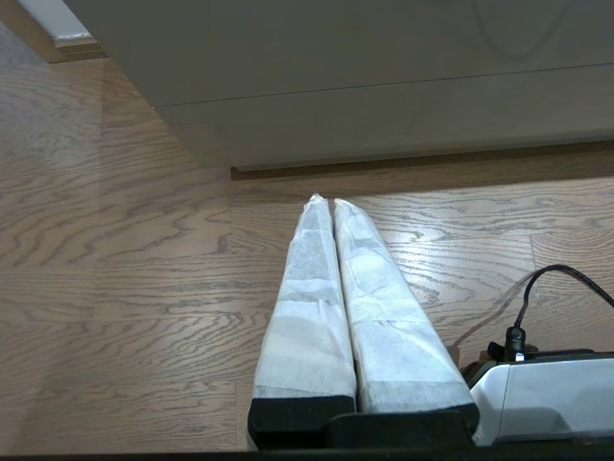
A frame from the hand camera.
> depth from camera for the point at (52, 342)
That's 0.860m.
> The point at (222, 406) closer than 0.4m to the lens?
No
